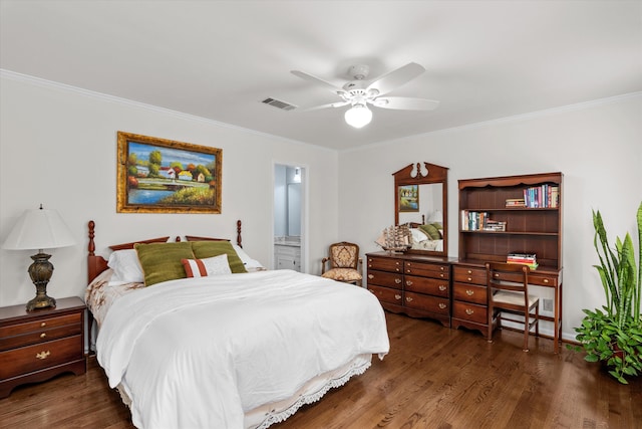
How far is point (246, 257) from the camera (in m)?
4.00
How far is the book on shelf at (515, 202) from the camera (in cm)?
390.6
